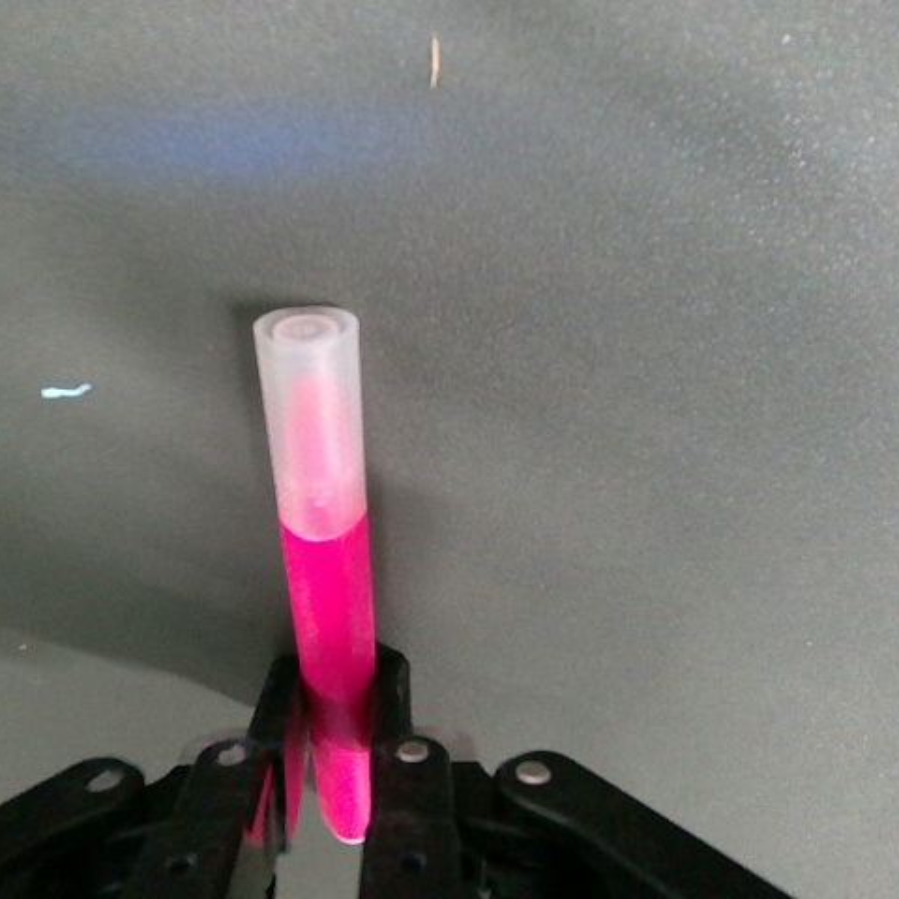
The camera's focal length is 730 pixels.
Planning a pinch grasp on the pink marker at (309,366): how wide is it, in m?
Looks like 0.014 m.
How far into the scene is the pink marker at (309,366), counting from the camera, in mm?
Roughly 106 mm.
